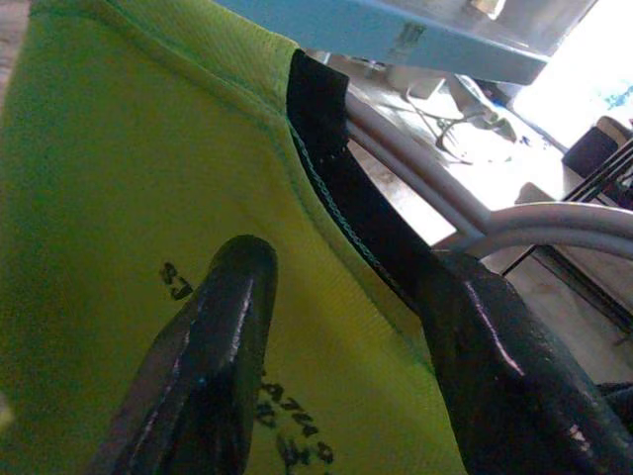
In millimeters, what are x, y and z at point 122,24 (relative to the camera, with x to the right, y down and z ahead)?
(-59, -63, 118)

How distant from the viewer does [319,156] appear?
0.104 m

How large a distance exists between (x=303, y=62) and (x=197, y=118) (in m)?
0.036

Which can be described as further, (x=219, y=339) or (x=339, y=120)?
(x=339, y=120)

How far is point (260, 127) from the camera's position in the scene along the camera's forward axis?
4.13 inches

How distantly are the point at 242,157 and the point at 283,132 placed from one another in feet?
0.049

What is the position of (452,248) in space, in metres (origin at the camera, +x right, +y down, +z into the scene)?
(0.034, 0.003, 0.101)

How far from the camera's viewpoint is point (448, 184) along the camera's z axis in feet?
0.334

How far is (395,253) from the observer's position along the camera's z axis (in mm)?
104

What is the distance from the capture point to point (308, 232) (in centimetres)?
10.7

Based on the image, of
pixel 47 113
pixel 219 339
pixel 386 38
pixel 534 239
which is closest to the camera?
pixel 219 339

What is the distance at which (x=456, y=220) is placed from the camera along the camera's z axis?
0.332 ft

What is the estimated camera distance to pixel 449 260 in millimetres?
93

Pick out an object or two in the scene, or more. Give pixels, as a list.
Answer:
- green fabric (118,178)

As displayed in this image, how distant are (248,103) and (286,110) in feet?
0.035

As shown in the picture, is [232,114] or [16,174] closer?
[232,114]

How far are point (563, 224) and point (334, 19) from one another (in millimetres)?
268

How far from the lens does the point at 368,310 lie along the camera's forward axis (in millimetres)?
105
